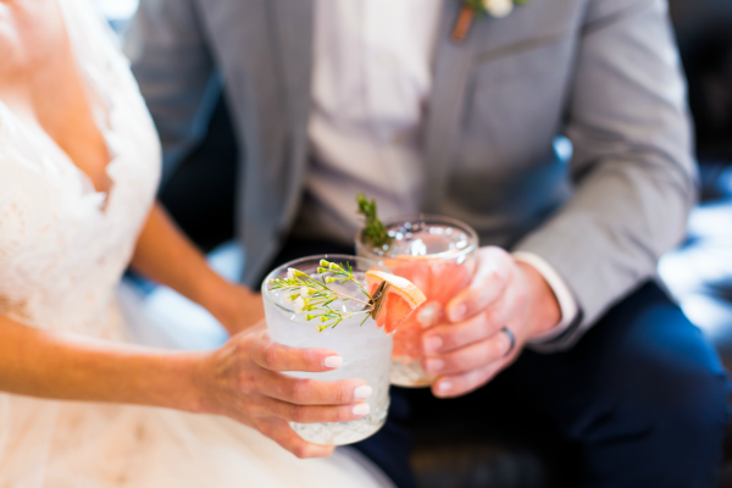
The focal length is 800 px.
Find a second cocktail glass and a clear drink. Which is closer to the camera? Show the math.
Second cocktail glass: at (431, 273), depth ≈ 51.6 cm
Clear drink: at (338, 338), depth ≈ 44.7 cm
Compare the depths: 44.7 < 51.6
Answer: clear drink
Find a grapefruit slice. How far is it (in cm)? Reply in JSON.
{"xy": [394, 298], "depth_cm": 43.4}
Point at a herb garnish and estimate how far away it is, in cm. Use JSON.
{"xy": [372, 223], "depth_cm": 52.7}
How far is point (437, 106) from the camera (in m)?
0.760
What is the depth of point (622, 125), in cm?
76.0
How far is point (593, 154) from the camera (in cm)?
78.5
